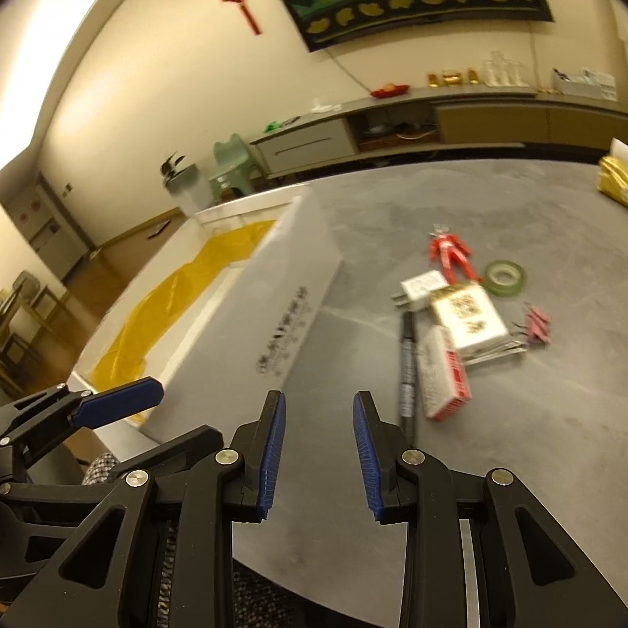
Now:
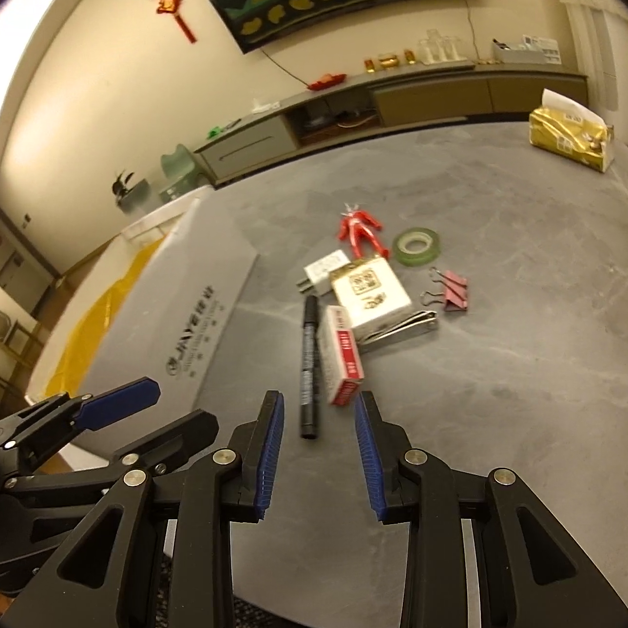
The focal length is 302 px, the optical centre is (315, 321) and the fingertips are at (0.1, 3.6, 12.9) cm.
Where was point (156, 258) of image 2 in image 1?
[259, 252]
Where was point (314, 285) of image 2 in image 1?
[412, 302]
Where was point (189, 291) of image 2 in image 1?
[285, 290]
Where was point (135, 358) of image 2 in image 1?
[229, 353]
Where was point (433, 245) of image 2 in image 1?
[520, 280]
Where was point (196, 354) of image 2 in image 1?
[284, 354]
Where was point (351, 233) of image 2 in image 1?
[443, 255]
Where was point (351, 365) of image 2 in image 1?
[458, 384]
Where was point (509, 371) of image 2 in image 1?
[577, 403]
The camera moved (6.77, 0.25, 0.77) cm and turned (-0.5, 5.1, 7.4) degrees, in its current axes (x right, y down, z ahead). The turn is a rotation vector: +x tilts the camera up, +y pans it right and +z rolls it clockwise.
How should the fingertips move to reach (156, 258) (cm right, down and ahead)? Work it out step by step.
Same point in image 1: (259, 252)
Lens distortion: too large to triangulate
Depth by eye ≈ 24.5 cm
Right of the camera ≈ -14.7 cm
Down from the camera ≈ -5.8 cm
Offset = (right, down, depth) - fingertips = (-14.7, -5.8, 24.5) - (0.1, 3.6, 12.9) = (-14.8, -9.4, 11.6) cm
Would closing now pinch that exact spot? no
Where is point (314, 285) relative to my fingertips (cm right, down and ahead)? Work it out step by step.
Same point in image 1: (412, 302)
Lens distortion: small
Without the rotation = (412, 302) rotated by (0.5, -5.1, -7.4) degrees = (380, 289)
Shift in x = 380 - 314 = 66 px
Pixels from centre = 380 - 315 = 65 px
Depth = (focal length * move right - pixels from centre * move ahead) / shift = (302 * 6.77 - 65 * 0.77) / 66 = (2044.54 - 50.05) / 66 = 1994.49 / 66 = 30.2 cm
Right of the camera = (x - centre x) * depth / focal length = (314 - 315) * 30.2 / 302 = -0.1 cm
Down from the camera = (y - centre y) * depth / focal length = (285 - 321) * 30.2 / 302 = -3.6 cm
Offset = (right, down, depth) - fingertips = (-0.1, -3.6, 30.2) - (0.1, 3.6, 12.9) = (-0.2, -7.2, 17.3) cm
Would closing now pinch that exact spot? no
